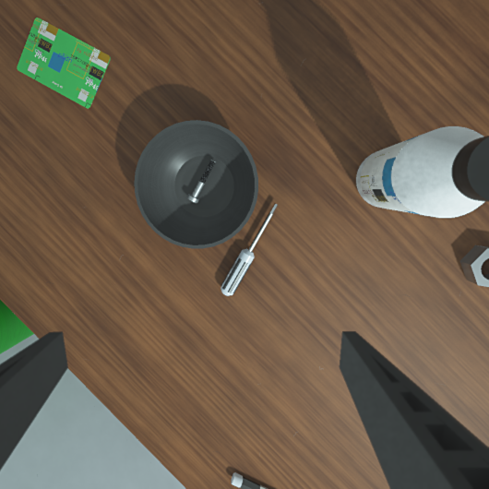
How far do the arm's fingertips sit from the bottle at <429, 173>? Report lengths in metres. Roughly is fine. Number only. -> 0.15
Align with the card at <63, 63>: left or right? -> left
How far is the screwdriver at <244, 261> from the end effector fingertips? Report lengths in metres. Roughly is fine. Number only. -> 0.21
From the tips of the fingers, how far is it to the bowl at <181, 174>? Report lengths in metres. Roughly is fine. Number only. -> 0.23
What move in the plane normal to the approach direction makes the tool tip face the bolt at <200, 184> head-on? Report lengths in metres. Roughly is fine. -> left: 0.02, up: 0.03
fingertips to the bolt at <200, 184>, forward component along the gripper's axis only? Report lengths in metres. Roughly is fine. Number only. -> 0.22
